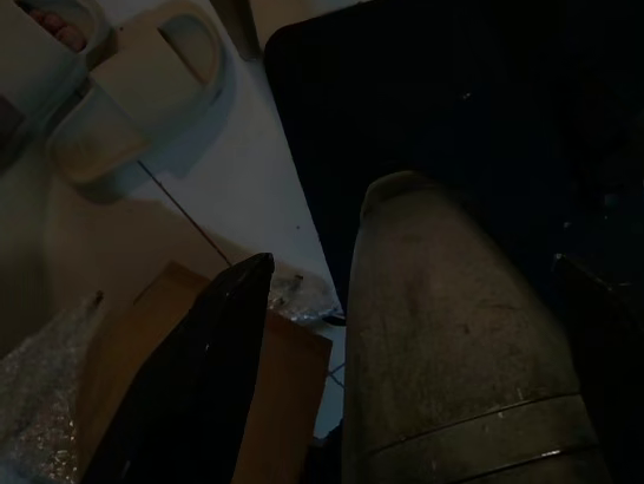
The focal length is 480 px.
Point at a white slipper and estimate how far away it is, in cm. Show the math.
Location: (161, 82)
Edges: (49, 155), (215, 30)
Size in pixels = sqrt((215 - 49)^2 + (155 - 30)^2) = 208 px
Physical size ≈ 25.0 cm
Distance from the camera = focal length * physical size / size in pixels = 480 * 25.0 / 208 = 57.7 cm
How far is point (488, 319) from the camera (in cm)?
12.9
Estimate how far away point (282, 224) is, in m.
0.65
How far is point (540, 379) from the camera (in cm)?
11.2
